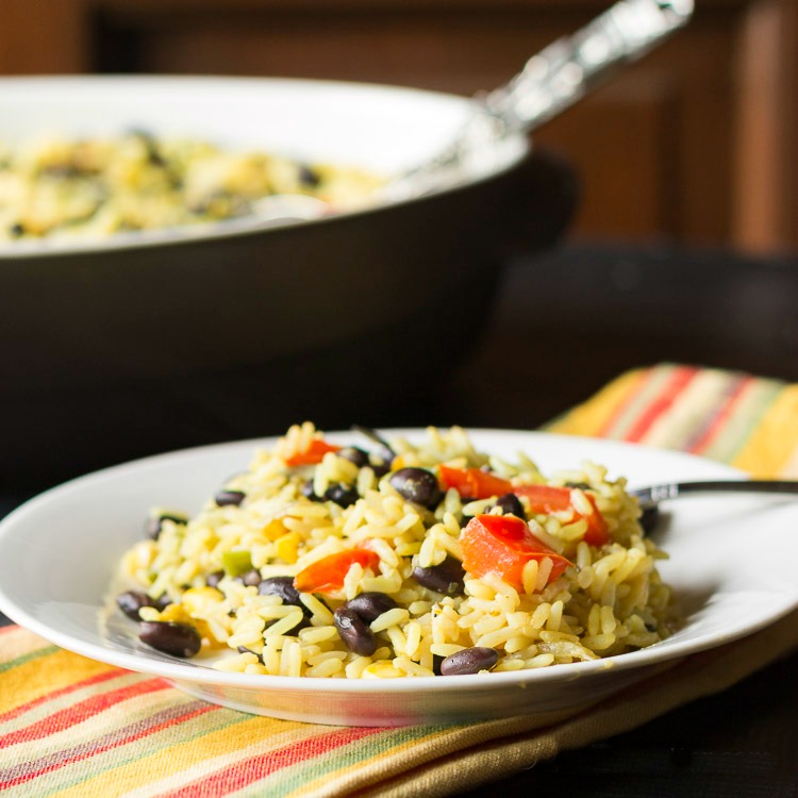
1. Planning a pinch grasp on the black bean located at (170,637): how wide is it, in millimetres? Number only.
7
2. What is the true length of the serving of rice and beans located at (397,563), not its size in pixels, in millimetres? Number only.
114
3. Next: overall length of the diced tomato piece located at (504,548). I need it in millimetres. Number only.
23
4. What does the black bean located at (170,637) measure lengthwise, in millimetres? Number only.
13
